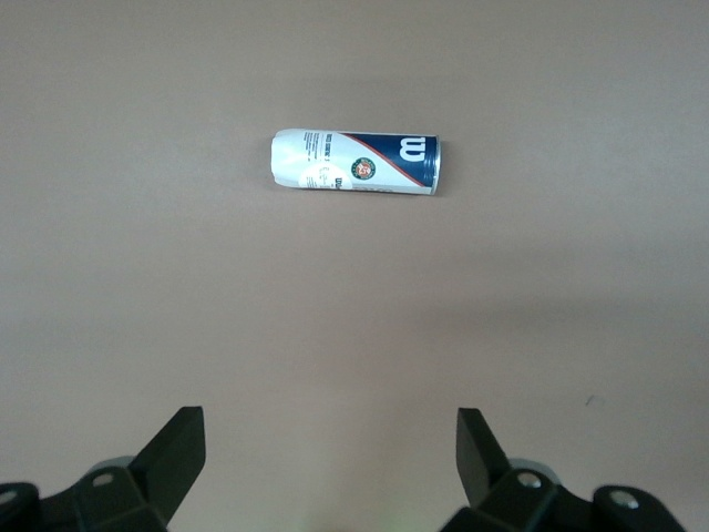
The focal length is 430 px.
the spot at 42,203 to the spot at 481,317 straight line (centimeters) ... 66.0
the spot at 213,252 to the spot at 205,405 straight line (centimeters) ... 23.8
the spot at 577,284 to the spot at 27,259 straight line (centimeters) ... 80.8
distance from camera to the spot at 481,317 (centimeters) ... 62.5
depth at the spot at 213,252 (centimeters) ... 62.3
